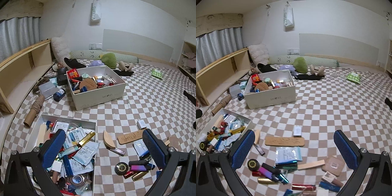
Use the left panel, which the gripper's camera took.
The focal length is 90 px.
Input: Compare the depth of the shallow white tray at (68,119) and the spot at (128,164); which is closer to the camera?
Output: The spot at (128,164)
Input: Which is farther out, the checkered bed at (149,102) or the spot at (145,76)?
Output: The spot at (145,76)
Input: What's the distance to the spot at (41,109) from the camera position (cm)? No need to be exact.
Output: About 45 centimetres
